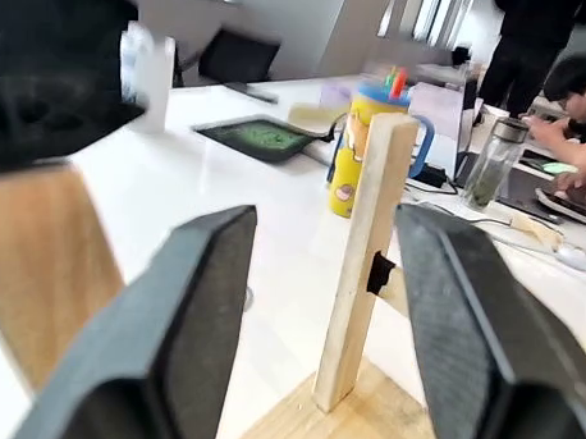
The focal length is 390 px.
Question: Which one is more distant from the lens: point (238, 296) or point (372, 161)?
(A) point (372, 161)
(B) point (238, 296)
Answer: A

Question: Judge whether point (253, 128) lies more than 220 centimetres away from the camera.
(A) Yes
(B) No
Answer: B

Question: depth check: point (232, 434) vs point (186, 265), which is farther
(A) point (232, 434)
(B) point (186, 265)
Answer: A

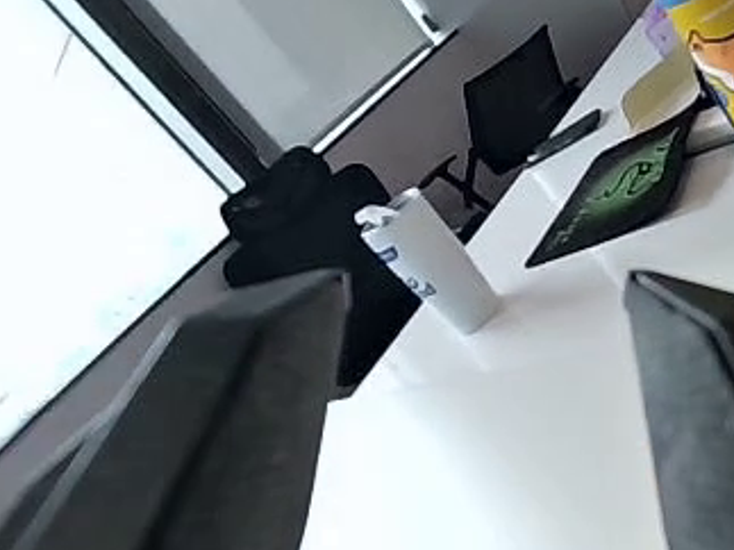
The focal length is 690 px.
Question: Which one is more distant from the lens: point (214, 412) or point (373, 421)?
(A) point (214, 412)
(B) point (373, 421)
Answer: B

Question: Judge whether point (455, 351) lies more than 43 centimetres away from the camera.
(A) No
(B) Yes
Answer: B

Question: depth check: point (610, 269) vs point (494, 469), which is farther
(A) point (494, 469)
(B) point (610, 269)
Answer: B

